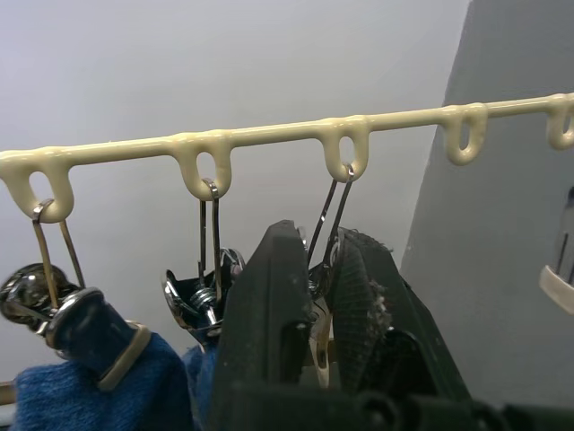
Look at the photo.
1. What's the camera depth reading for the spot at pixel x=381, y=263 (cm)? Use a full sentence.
The depth of the spot at pixel x=381, y=263 is 7.9 centimeters.
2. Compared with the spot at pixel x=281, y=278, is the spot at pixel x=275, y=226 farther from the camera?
Yes.
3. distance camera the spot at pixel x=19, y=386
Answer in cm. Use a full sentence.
The spot at pixel x=19, y=386 is at a depth of 13.6 centimeters.
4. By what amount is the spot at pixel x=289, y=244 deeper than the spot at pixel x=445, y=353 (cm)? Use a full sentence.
With the spot at pixel x=445, y=353 set to zero depth, the spot at pixel x=289, y=244 sits at 2.3 centimeters.
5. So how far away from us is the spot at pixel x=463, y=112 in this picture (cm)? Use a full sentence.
From the viewpoint of this photo, the spot at pixel x=463, y=112 is 12.1 centimeters away.
